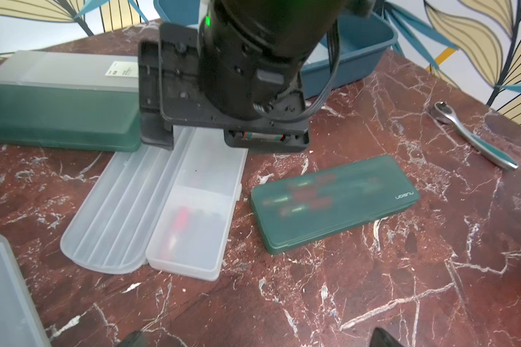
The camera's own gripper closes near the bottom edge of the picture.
Left of the end effector or right of it, where's the dark green case seen at <306, 207>? Tell me briefly.
=> Pretty sure it's right.
Forward gap along the gripper's axis between gripper tips and the dark green case seen at <306, 207>? Tell me briefly.
=> Roughly 17.4 cm.
